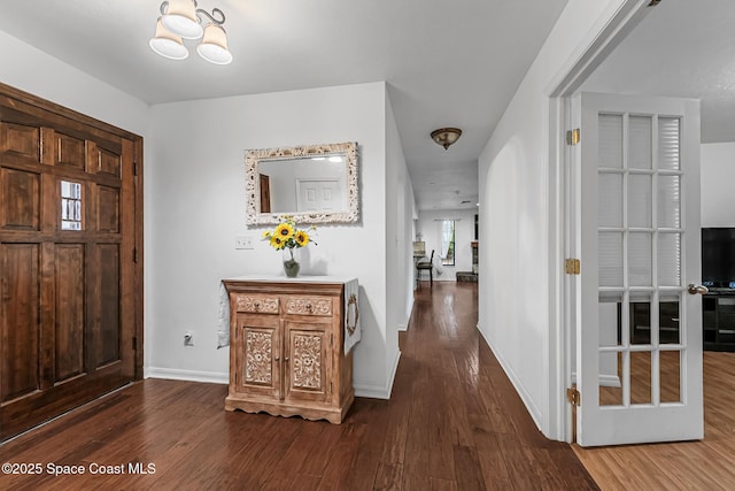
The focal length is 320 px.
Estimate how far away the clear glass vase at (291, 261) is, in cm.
234.8
